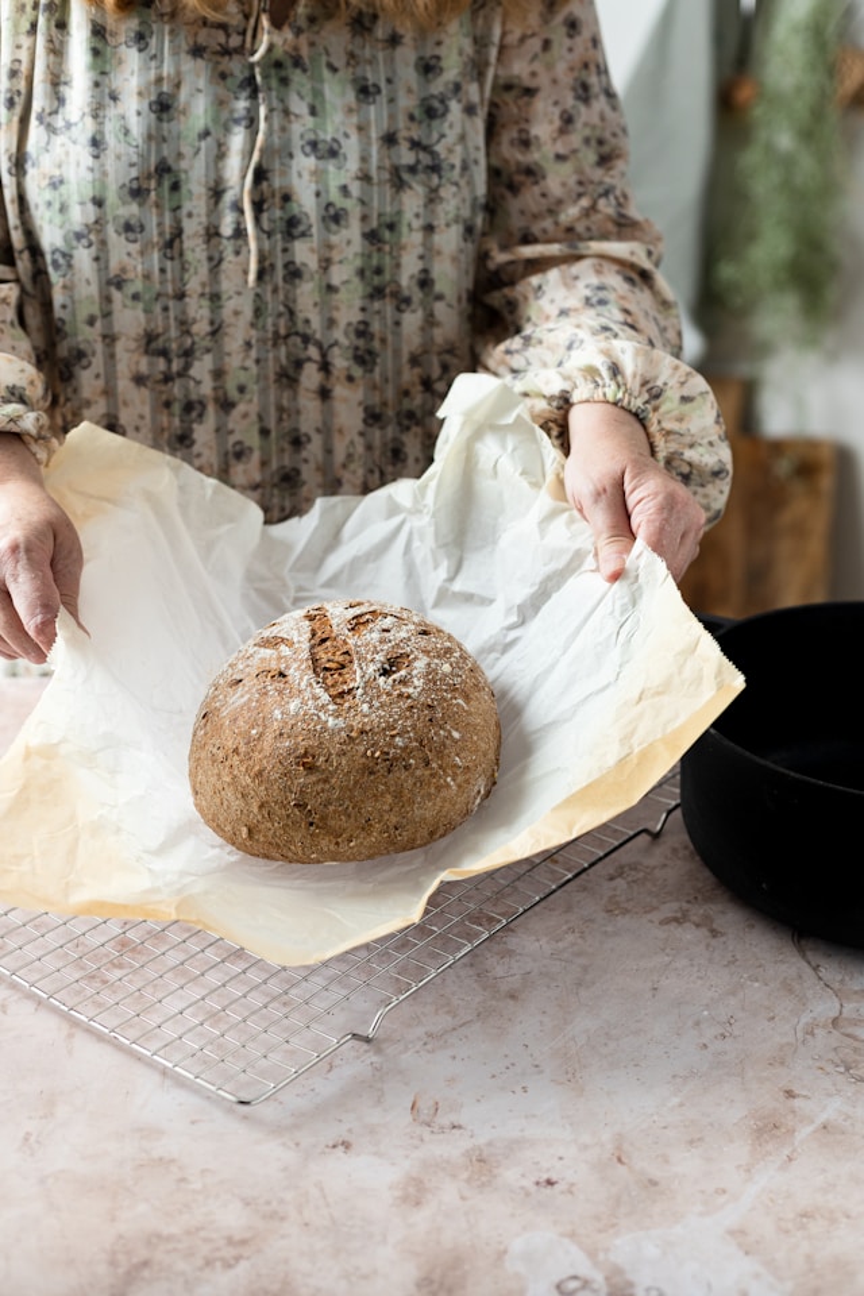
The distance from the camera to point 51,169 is 1.28 meters.
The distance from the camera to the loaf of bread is 1.08 meters.
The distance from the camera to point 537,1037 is 1.01 meters.
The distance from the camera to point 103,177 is 1.29 meters.
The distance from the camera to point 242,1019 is 1.00 meters.
